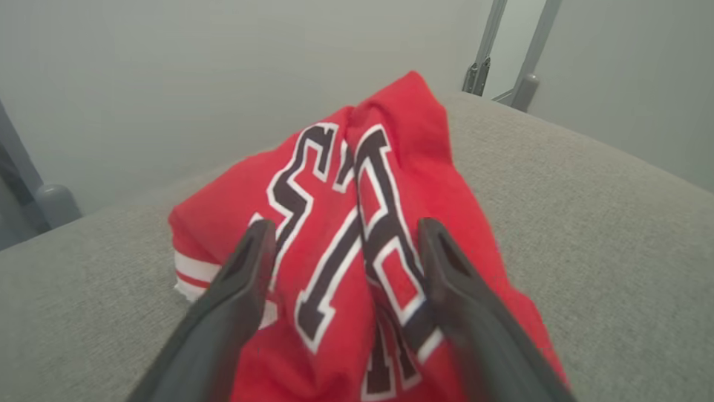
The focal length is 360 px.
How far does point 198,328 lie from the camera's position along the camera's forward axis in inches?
2.72

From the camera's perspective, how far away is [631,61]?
70.5cm

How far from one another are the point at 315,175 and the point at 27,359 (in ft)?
0.553

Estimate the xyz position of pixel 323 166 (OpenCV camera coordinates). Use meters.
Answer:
(-0.011, -0.011, 0.116)

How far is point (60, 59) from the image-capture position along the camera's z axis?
395 mm

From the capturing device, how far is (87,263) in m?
0.209

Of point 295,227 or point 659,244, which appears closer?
point 295,227

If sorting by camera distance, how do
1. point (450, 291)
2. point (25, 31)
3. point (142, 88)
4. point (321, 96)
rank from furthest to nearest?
point (321, 96), point (142, 88), point (25, 31), point (450, 291)

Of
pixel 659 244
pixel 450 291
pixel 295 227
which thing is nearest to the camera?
pixel 450 291

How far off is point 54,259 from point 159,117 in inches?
13.67

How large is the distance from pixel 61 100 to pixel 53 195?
0.131 m

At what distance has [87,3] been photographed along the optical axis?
1.260 feet

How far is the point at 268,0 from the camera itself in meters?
0.518

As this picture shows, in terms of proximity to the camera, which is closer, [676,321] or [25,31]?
[676,321]

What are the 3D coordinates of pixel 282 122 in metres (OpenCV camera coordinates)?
(-0.136, -0.141, 0.659)

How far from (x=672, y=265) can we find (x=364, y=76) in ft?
1.933

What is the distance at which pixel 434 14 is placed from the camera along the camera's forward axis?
2.486ft

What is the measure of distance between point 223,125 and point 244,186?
501mm

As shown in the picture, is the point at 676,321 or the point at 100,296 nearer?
the point at 100,296

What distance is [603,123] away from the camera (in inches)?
31.02

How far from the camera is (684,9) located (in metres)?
0.610

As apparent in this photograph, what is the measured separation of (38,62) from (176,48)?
0.152 metres

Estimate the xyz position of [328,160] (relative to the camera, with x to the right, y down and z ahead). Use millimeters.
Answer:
(-9, -13, 117)
